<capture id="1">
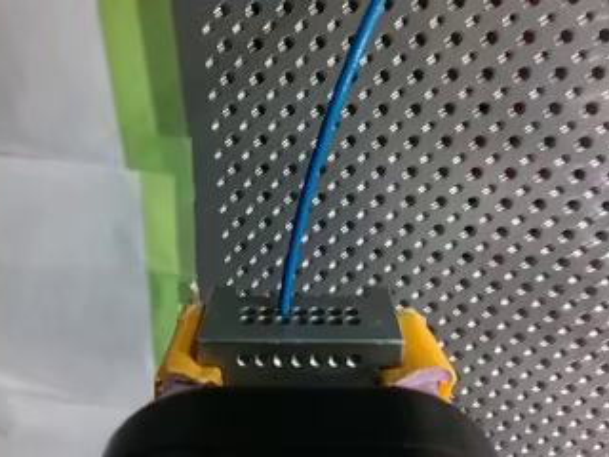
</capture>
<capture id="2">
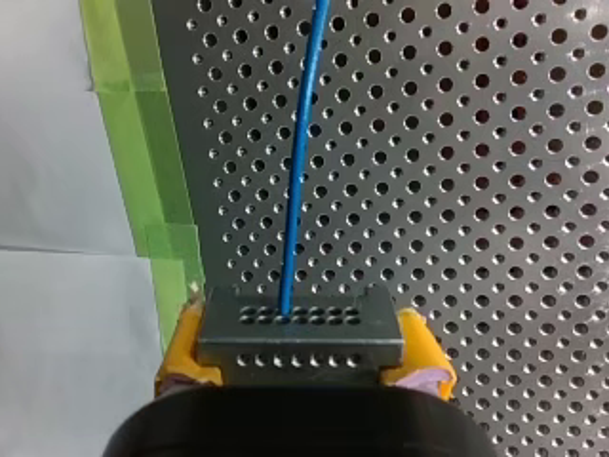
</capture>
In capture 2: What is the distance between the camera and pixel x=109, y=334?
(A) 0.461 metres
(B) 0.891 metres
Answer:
A
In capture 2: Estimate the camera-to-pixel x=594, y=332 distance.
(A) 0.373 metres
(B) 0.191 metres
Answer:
A
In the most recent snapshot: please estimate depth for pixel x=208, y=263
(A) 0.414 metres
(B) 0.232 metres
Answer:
A
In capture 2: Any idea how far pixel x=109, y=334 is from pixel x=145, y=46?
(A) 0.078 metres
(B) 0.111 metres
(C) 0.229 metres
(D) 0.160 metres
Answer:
C
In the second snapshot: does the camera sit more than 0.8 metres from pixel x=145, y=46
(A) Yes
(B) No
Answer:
B
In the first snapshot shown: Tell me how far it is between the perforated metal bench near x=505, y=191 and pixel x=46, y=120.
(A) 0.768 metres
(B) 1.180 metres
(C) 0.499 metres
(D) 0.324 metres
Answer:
D
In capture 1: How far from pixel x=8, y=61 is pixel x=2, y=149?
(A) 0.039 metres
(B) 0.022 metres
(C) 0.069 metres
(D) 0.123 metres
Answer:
C
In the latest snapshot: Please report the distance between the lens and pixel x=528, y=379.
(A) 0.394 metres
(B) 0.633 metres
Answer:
A
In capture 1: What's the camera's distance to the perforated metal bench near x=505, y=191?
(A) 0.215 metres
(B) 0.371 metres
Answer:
B
